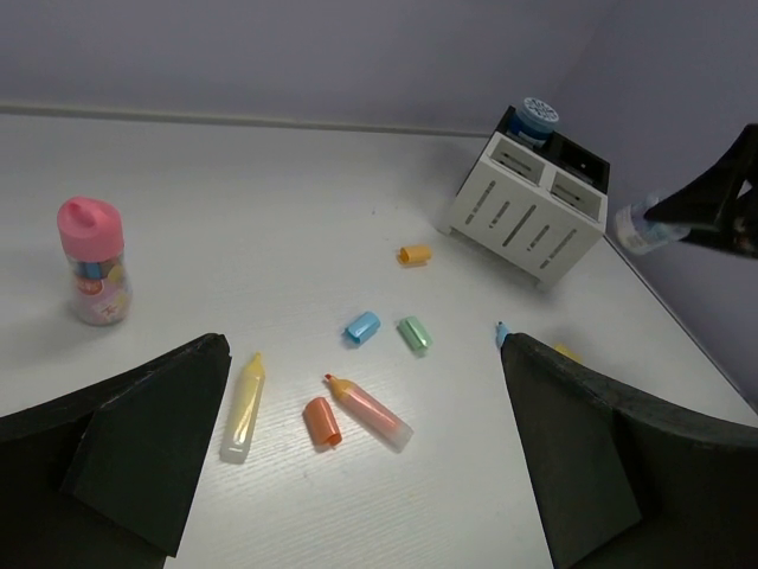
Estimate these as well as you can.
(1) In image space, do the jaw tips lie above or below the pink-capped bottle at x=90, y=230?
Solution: In the photo, the jaw tips are below the pink-capped bottle at x=90, y=230.
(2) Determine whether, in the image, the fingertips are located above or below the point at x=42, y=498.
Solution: The fingertips appear above the point at x=42, y=498 in the image.
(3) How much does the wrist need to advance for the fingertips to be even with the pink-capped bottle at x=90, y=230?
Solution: Still 16.1cm.
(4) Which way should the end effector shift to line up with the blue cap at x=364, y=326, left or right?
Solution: I'm going with left.
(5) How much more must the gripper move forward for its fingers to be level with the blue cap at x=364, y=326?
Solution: The blue cap at x=364, y=326 is 20.6cm ahead.
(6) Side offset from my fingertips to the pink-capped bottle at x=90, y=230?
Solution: Probably 20.4cm left.
